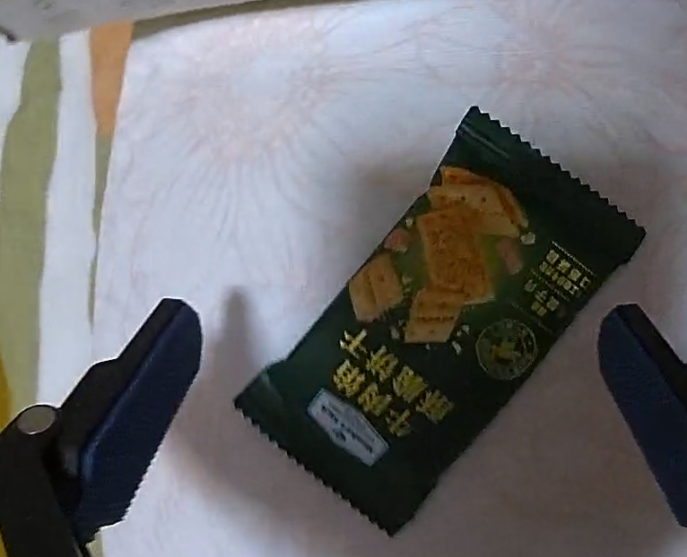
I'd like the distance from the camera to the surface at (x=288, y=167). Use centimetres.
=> That's 14.9 cm.
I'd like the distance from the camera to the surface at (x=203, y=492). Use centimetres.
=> About 14.8 cm.
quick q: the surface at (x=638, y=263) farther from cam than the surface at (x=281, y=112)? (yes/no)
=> No.
